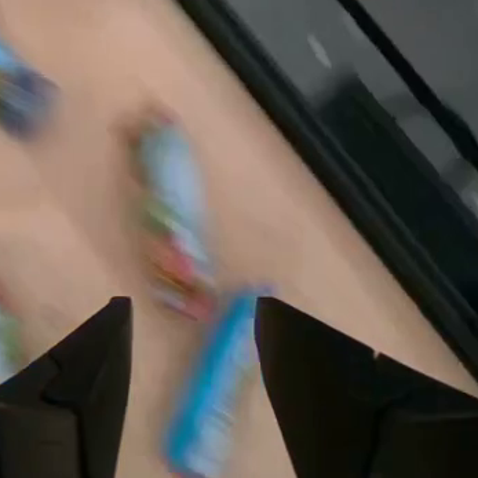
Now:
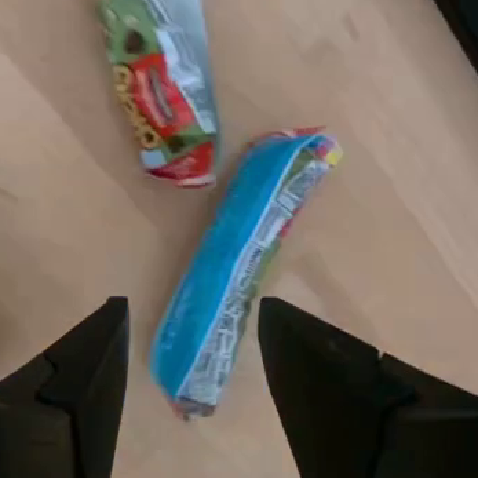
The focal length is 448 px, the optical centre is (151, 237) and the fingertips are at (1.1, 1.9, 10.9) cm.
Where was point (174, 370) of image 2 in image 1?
[175, 447]
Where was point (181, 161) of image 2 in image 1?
[184, 298]
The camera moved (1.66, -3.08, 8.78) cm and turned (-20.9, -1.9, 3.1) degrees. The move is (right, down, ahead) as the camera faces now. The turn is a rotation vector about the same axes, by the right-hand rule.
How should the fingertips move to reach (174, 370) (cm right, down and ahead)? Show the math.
Same point in image 1: (175, 447)
Lens distortion: small
Without the rotation = (175, 447) rotated by (20.9, 1.9, -3.1) degrees = (193, 269)
Shift in y = 269 − 370 = -101 px
Pixels from centre = 269 − 237 = 32 px
Depth = (focal length × move down − pixels from centre × move ahead) / shift = (448 × (-3.08) − 32 × 8.78) / (-101) = (-1379.84 − 280.96) / (-101) = -1660.8 / (-101) = 16.4 cm
Right of the camera = (x − centre x) × depth / focal length = (174 − 151) × 16.4 / 448 = 0.8 cm
Down from the camera = (y − centre y) × depth / focal length = (370 − 237) × 16.4 / 448 = 4.9 cm
From the fingertips = (right, down, depth) − fingertips = (0.8, 4.9, 16.4) − (1.1, 1.9, 10.9) = (-0.3, 3.0, 5.5) cm
If I closed now, would that point be between the fingertips? no
